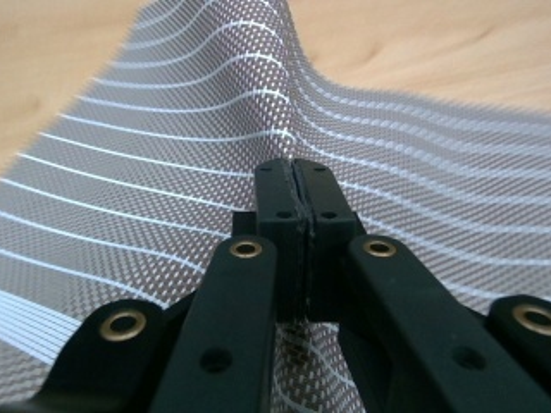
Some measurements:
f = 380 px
- the point at column 520, row 186 distance to camera: 0.16 m
- depth at the table at pixel column 462, row 52: 0.21 m
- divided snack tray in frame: false
